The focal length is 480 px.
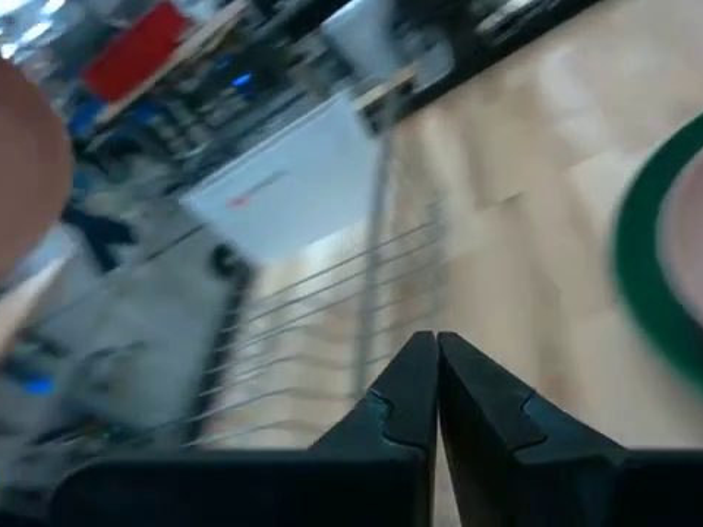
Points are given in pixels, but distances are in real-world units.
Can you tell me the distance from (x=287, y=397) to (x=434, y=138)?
13.94 inches

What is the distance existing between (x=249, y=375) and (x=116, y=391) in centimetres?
244.2

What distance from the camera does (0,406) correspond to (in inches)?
94.30

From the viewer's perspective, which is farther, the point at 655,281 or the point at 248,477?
the point at 655,281

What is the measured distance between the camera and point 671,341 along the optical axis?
21.7 centimetres

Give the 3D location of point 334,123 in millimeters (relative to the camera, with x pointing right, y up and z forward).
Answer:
(-14, 119, 408)

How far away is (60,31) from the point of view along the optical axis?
12.010 feet

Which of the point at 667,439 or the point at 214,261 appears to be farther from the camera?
the point at 214,261

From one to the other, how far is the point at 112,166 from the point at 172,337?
2.229m

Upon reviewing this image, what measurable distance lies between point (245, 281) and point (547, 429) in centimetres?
57.0

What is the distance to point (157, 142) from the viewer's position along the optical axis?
3.613 meters

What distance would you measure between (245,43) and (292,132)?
309.3cm

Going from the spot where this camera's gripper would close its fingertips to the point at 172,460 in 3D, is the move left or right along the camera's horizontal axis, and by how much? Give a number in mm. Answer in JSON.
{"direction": "left", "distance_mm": 33}

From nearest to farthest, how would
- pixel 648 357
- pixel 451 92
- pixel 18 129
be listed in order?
pixel 648 357, pixel 18 129, pixel 451 92

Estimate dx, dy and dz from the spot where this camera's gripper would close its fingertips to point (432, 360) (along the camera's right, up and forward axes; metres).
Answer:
(-0.005, 0.002, -0.023)

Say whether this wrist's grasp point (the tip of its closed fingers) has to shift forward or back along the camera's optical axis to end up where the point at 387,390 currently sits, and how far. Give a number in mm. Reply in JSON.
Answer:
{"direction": "back", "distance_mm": 35}

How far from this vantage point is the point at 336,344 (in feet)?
1.419

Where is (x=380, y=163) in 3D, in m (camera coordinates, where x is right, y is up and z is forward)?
(0.027, 0.091, 0.432)

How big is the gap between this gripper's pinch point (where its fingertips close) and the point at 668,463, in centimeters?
7.6

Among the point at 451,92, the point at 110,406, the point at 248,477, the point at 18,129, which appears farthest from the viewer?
the point at 110,406

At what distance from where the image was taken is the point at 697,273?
23.0 centimetres

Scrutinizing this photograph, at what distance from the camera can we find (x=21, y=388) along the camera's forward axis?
7.950 ft

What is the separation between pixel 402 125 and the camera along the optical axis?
0.663m

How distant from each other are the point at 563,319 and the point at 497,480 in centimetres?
27.5

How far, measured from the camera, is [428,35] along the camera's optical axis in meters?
0.648

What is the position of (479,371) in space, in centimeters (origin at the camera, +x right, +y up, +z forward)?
(2.2, -1.9, 8.0)

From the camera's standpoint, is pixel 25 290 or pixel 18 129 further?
pixel 25 290
